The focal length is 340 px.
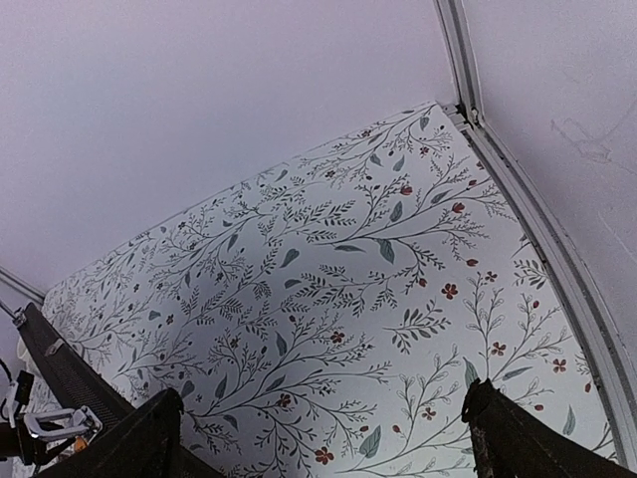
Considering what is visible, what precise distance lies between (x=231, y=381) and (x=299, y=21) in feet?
1.520

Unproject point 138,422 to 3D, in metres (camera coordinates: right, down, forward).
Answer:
(-0.046, 0.047, 0.069)

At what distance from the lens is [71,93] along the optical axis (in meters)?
0.394

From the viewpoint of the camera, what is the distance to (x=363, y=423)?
0.288m

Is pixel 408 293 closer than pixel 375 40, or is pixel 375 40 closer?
pixel 408 293

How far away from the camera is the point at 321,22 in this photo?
1.275 ft

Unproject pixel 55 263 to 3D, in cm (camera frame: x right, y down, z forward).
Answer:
(-68.0, 6.8, 68.8)

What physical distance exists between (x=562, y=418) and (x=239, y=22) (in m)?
0.561

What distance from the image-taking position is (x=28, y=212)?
0.553m

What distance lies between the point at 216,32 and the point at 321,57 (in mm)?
150

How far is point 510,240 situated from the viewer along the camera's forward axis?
1.065 ft

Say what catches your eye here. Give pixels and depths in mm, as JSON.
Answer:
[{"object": "frame post", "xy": [518, 179], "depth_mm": 410}]

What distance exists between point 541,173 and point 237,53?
0.431 meters

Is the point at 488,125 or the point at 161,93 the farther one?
the point at 488,125

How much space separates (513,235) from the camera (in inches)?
12.80

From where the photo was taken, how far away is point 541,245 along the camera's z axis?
0.322 metres

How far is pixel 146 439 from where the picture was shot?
0.229 feet

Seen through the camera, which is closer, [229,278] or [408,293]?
[408,293]
